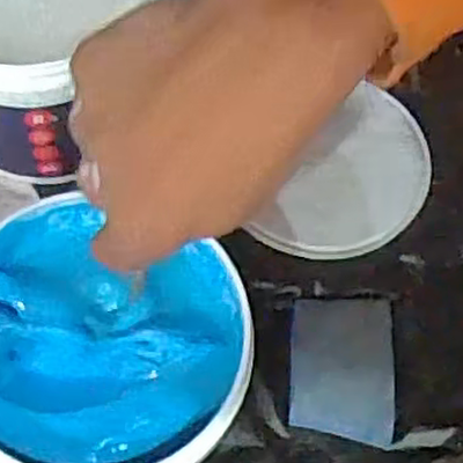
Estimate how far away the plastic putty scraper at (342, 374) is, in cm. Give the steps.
Endpoints: (341, 299), (341, 439)
Physical size: about 8.5 cm
Size in the image = 439 - 299 = 140 px
Focal length: about 820 px
Depth = focal length * physical size / size in the image = 820 * 8.5 / 140 = 49.8 cm
